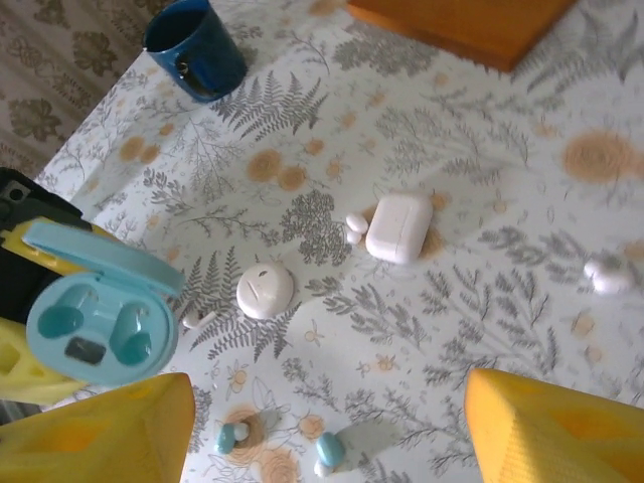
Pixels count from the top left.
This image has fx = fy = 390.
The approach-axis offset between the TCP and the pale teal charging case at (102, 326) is 56 mm.
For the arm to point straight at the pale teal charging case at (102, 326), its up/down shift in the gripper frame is 24 mm down.
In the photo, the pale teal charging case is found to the left of the gripper.
